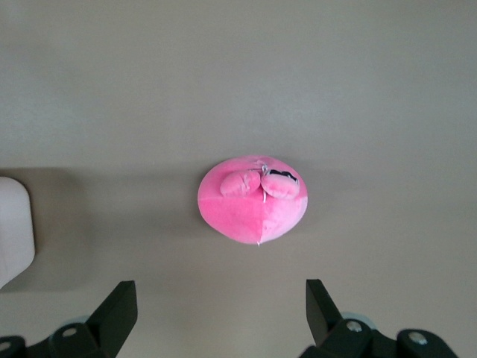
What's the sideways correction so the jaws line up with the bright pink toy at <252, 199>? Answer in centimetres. 3.1 centimetres right
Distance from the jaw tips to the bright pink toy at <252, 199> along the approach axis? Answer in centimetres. 26.2 centimetres
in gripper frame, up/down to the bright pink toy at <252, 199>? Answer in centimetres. 0.1 centimetres up
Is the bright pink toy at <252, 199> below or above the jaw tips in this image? above
